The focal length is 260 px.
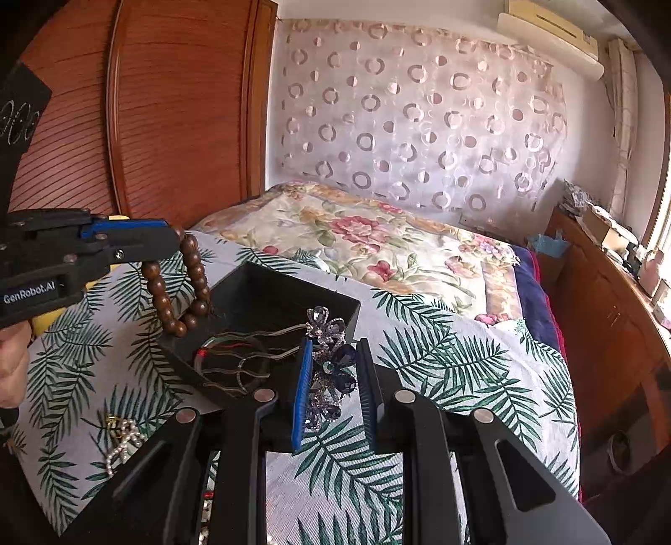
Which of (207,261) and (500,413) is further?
(207,261)

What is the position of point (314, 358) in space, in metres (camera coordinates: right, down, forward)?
(-0.010, 0.037, 0.122)

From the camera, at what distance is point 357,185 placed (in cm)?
202.1

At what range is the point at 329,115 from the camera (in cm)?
175.1

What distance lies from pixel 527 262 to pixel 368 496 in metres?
1.324

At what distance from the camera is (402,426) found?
2.73 inches

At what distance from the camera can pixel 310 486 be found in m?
0.146

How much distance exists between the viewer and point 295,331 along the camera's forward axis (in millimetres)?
254

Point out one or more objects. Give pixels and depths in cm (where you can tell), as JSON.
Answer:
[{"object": "blue flower hair comb", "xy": [331, 364], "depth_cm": 12.1}, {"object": "wooden headboard", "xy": [176, 117], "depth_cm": 70.3}, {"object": "pearl necklace", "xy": [122, 439]}, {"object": "black open box", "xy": [268, 293], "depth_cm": 26.0}]

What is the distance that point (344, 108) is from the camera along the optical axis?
1.681 m

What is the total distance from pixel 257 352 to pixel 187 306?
12.4cm

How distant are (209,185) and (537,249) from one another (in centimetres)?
191.4

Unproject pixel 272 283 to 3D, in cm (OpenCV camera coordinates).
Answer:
(-6.1, 0.1, 25.3)

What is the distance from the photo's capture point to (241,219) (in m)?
0.976

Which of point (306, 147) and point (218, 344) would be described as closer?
point (218, 344)

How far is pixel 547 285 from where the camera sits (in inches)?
51.13

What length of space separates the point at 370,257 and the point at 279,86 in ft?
6.093

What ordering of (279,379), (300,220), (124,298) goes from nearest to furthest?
(279,379), (124,298), (300,220)
